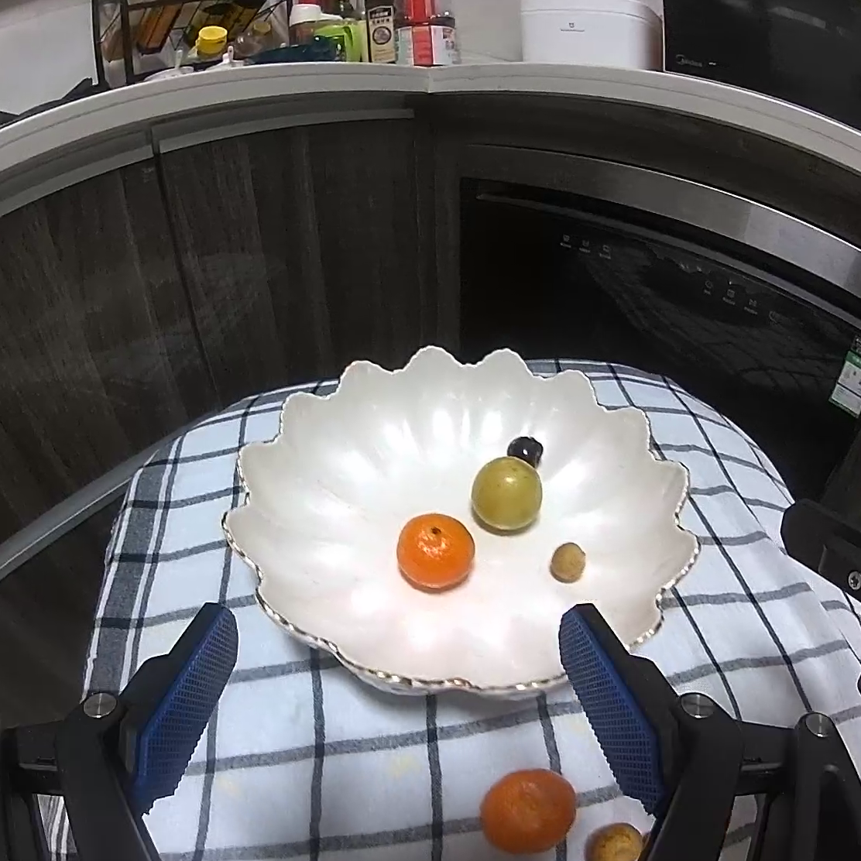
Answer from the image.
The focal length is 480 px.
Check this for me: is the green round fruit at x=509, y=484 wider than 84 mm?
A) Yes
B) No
B
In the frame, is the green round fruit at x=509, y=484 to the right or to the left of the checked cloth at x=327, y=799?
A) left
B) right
B
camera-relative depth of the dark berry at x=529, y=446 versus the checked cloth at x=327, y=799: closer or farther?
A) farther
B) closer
A
